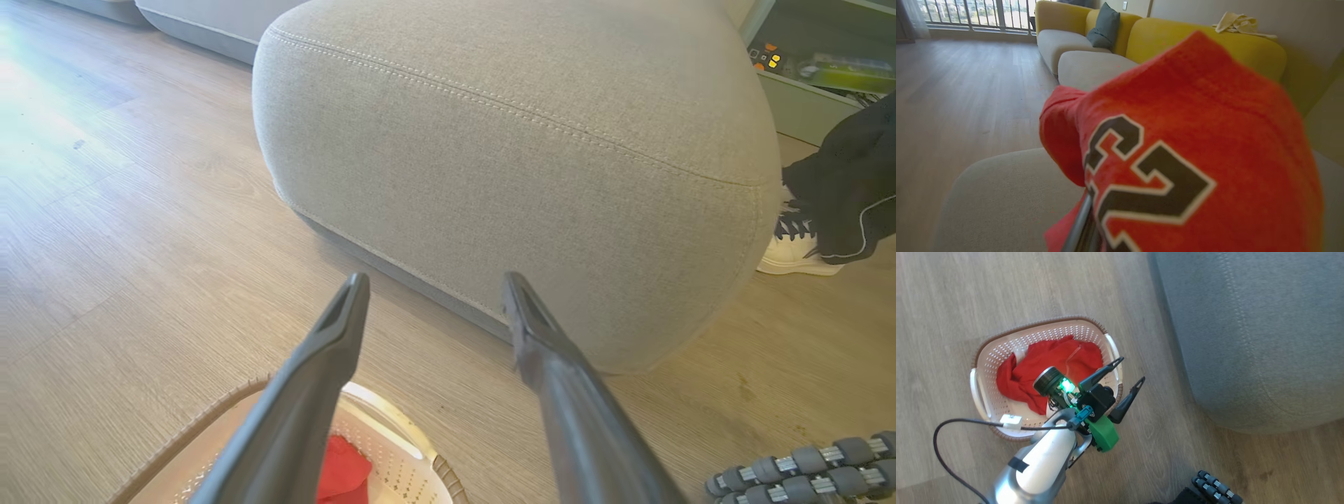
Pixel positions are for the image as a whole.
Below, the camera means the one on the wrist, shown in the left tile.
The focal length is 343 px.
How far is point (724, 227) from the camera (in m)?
0.240
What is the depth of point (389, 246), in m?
0.413
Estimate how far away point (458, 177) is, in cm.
30.5
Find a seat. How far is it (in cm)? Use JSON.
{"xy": [525, 140], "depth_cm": 26.7}
